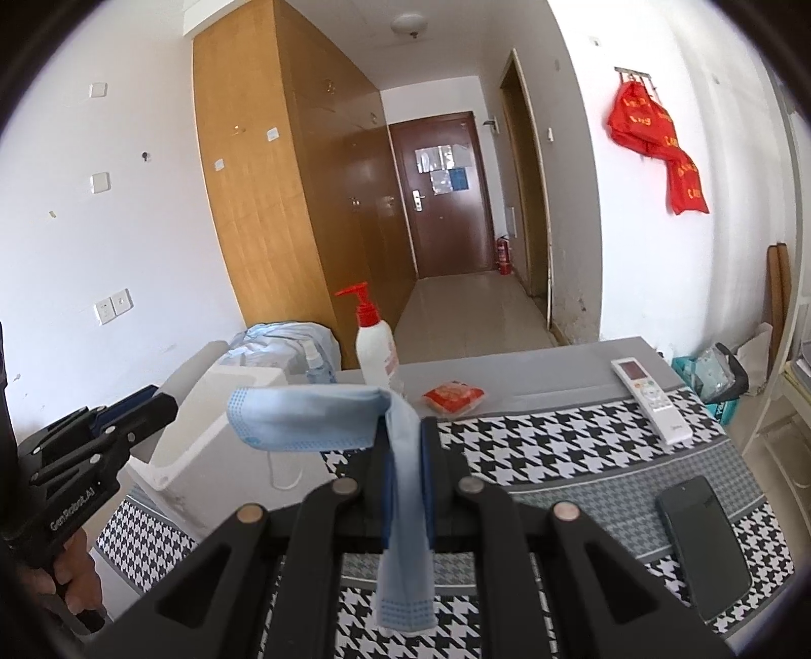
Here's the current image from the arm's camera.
Between the red packet and the foam box, the more distant from the lens is the red packet.
The true width of the red packet is 68 millimetres.
Of the small spray bottle and the houndstooth cloth, the camera is closer to the houndstooth cloth.
Between the white remote and the blue face mask, the one that lies farther from the camera is the white remote.
